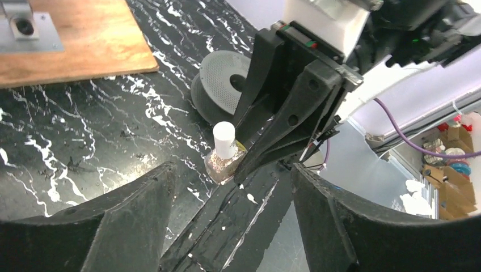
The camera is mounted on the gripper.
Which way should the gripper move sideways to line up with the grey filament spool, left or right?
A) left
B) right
A)
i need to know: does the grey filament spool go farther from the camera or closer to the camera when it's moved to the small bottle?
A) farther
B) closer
B)
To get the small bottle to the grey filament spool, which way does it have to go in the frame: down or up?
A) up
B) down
A)
